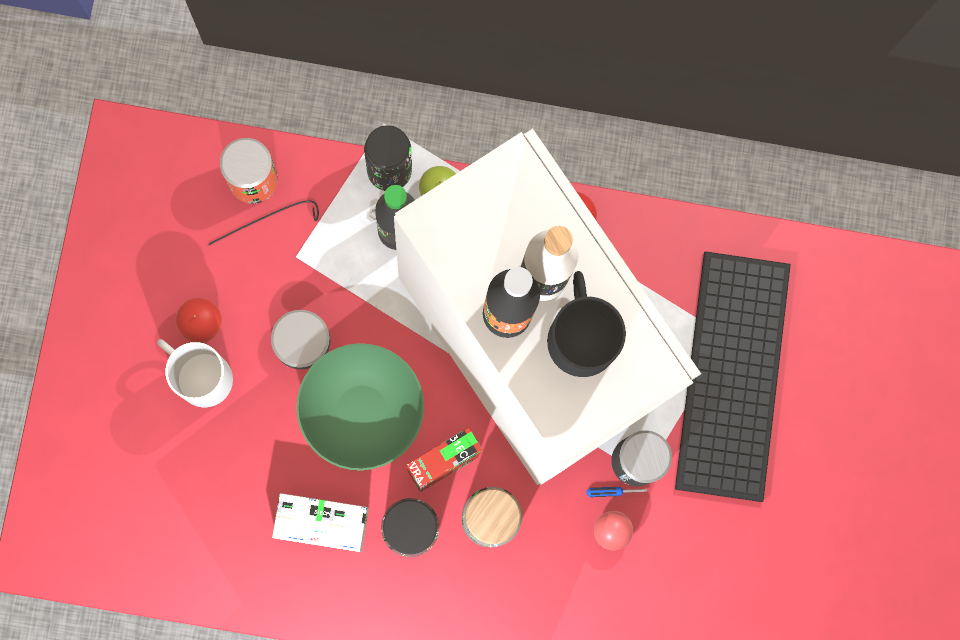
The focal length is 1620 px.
[request] how far between the jar near x=491, y=517 and the ball near x=613, y=530
[metres]
[reply] 0.19
[request] Distance between the spot at x=568, y=405 and the can near x=641, y=458 please
[metres]
[reply] 0.35
[request] distance camera the mug near x=585, y=333
[metres]
[reply] 1.97
